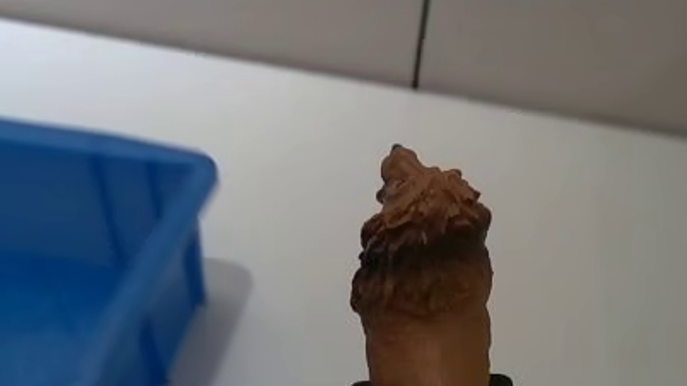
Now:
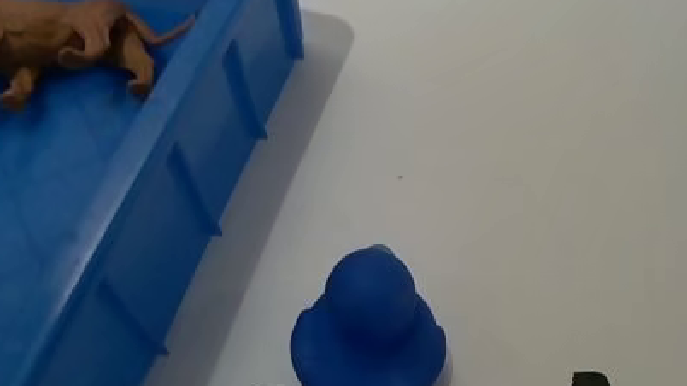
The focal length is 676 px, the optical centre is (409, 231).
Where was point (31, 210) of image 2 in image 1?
out of view
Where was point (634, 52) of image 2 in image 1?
[500, 287]
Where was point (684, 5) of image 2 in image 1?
[537, 245]
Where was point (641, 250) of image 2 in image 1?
out of view
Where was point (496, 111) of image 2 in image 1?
hidden
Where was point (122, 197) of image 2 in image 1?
out of view
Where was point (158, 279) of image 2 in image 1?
out of view
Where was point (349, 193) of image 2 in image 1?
out of view
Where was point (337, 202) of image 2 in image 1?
out of view
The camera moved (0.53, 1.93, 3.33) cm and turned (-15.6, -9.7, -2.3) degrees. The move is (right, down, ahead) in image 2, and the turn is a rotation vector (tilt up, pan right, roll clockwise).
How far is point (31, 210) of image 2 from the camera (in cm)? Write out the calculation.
Match in image 1: out of view, so can't triangulate
Depth by eye ≈ 25.0 cm
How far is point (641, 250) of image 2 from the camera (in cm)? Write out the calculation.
Match in image 1: out of view, so can't triangulate
Depth by eye ≈ 24.6 cm
